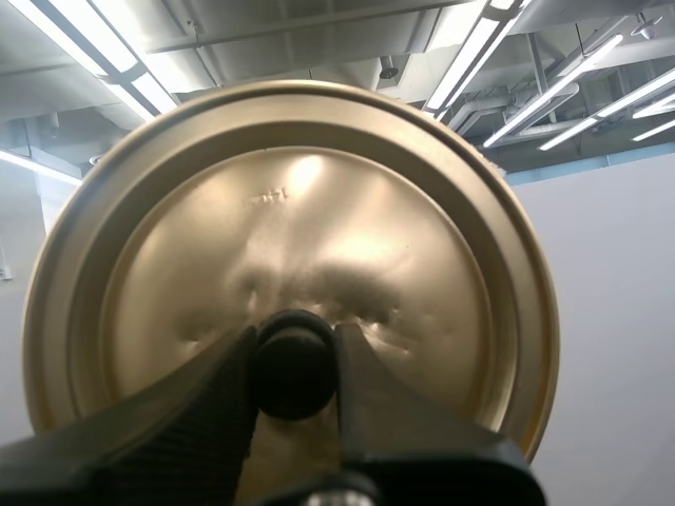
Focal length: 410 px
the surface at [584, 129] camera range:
15 feet
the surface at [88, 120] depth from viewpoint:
10 feet
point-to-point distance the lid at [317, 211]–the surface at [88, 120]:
11 feet
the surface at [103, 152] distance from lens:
10 feet
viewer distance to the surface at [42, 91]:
7 feet
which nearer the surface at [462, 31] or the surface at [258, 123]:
The surface at [258, 123]
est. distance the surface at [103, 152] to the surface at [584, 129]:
16 feet
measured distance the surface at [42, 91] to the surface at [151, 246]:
9 feet
